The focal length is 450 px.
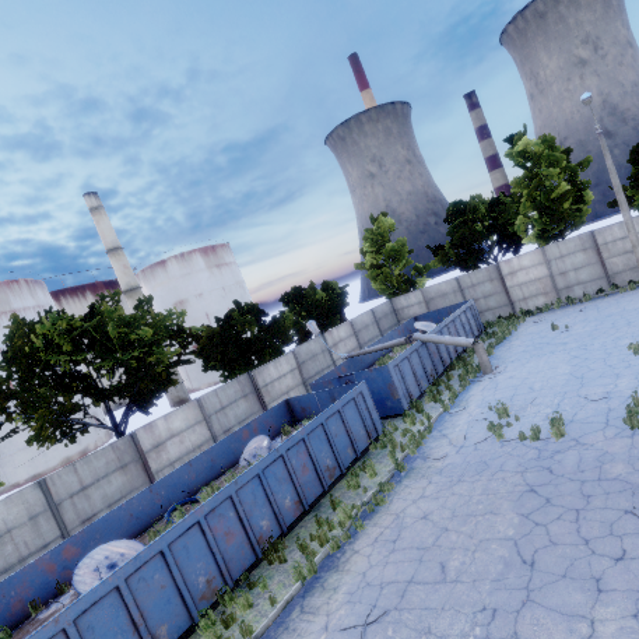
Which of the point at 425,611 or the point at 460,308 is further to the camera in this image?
the point at 460,308

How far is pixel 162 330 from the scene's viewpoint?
22177mm

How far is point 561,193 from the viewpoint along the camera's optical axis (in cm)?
2489

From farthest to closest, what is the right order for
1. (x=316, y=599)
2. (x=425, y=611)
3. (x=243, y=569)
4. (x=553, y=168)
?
1. (x=553, y=168)
2. (x=243, y=569)
3. (x=316, y=599)
4. (x=425, y=611)

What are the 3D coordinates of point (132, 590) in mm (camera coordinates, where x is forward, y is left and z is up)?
(9466, 3696, -5460)

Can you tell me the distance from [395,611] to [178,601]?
4.84 meters

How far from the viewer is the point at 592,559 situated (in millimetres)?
7203

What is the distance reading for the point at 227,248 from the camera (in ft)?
209

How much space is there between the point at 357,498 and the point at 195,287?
1964 inches

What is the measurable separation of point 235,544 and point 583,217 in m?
27.9

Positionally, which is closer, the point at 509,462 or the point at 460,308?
the point at 509,462

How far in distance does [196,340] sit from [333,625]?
1917 cm

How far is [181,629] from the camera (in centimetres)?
991

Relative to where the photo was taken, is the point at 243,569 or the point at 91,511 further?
the point at 91,511

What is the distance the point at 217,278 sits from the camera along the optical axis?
60.5m

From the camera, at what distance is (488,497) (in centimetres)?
1026

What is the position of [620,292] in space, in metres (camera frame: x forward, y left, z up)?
(23.10, -16.71, 1.47)

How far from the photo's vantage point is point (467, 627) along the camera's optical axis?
7.08m

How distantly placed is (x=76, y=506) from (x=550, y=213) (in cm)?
2710

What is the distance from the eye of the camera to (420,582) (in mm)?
8561

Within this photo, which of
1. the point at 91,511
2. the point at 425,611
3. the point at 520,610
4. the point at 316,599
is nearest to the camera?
the point at 520,610

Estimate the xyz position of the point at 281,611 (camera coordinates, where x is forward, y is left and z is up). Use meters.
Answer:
(9.55, 0.74, -6.16)

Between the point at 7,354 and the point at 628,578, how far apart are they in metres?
21.9
